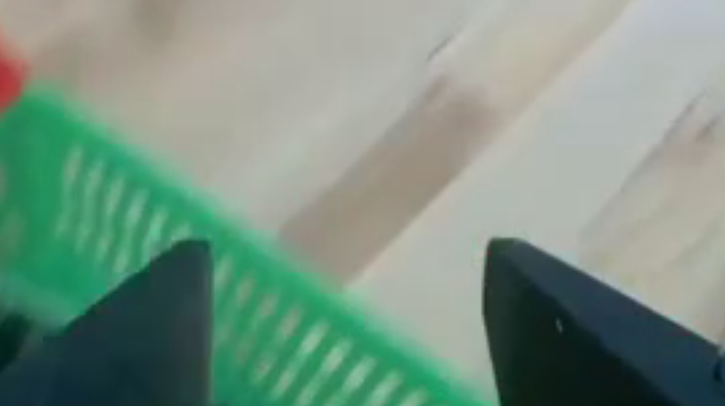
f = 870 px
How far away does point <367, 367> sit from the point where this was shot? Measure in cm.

Estimated at 21.4 cm.

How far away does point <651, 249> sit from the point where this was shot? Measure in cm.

Estimated at 31.3 cm.

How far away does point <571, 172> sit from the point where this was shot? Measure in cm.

Estimated at 32.0 cm.

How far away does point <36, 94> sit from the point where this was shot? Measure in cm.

Estimated at 21.3 cm.

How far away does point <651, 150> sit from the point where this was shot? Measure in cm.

Estimated at 33.5 cm.

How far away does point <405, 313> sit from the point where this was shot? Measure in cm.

Estimated at 27.7 cm.

